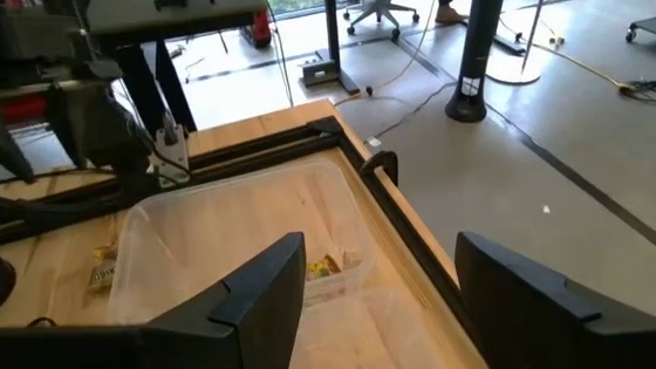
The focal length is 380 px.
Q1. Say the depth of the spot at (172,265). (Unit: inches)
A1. Approx. 22.5 in

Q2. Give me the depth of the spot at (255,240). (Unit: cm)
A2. Approx. 59.5 cm

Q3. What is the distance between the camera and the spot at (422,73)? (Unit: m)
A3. Approx. 2.687 m

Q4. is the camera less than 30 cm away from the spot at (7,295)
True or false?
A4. False

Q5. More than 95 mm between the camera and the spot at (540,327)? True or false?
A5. False

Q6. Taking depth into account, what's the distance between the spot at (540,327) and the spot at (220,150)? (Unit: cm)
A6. Approx. 74.1 cm

